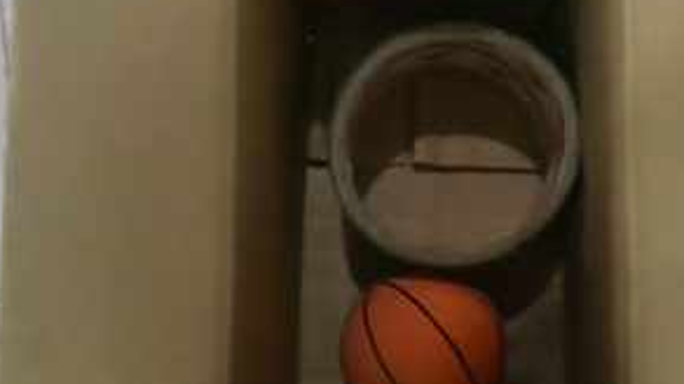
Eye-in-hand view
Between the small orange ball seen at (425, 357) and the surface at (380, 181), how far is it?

8.9 cm.

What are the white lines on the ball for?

The lines on the ball are black, not white, and they make it look like a basketball.

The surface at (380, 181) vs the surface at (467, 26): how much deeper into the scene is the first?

6.0 cm.

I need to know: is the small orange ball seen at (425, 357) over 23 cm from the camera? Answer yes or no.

Yes.

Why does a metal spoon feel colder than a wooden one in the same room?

Metal conducts heat away from your hand faster than wood does, so it feels colder even at the same temperature.

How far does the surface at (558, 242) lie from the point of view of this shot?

40.9 cm.

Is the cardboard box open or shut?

The cardboard box is open.

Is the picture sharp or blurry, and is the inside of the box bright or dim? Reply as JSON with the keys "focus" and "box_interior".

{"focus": "blurry", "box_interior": "dim"}

